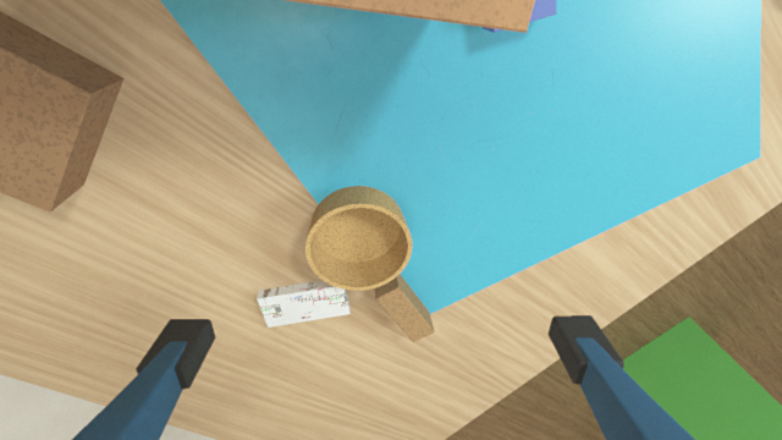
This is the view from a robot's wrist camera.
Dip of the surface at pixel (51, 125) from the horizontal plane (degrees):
0
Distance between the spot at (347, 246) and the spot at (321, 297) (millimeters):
55
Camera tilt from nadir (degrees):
32
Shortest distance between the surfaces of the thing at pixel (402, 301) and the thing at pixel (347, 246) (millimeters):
14
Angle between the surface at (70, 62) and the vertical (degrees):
0
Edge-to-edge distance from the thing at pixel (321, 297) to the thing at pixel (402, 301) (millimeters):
26
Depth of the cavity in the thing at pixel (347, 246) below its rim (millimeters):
30
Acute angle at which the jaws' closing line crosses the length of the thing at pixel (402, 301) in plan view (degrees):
59
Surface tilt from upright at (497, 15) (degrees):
90
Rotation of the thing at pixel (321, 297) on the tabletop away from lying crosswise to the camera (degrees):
6
